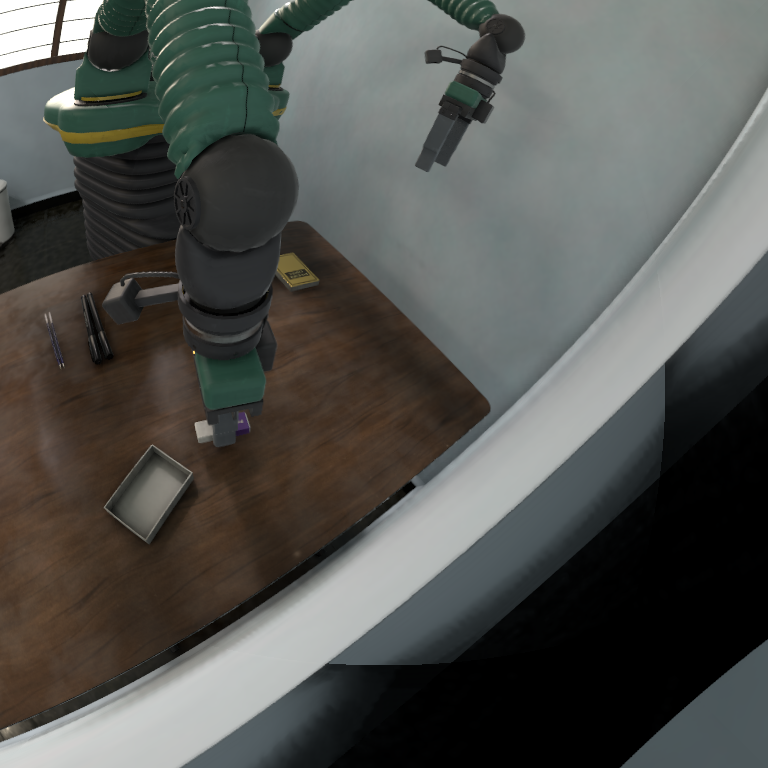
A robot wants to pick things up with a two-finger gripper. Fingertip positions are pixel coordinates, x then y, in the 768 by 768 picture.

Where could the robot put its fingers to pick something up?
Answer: [[123, 474], [180, 515]]

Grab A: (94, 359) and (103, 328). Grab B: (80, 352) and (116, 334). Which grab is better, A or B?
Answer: B

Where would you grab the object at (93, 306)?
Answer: [[81, 331], [107, 321]]

